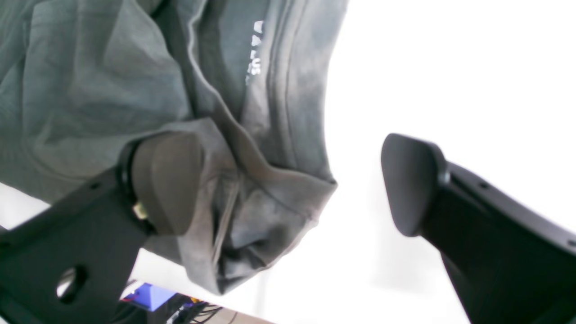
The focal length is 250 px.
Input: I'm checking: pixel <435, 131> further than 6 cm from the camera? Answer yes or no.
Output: Yes.
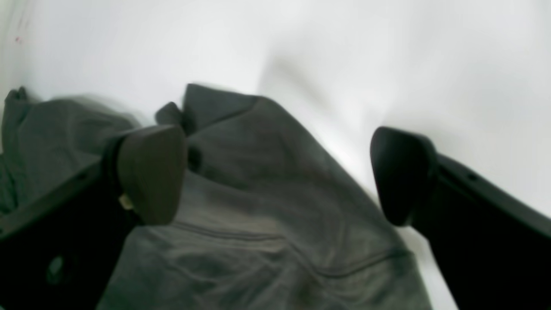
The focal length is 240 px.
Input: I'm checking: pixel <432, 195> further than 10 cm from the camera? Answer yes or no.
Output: No.
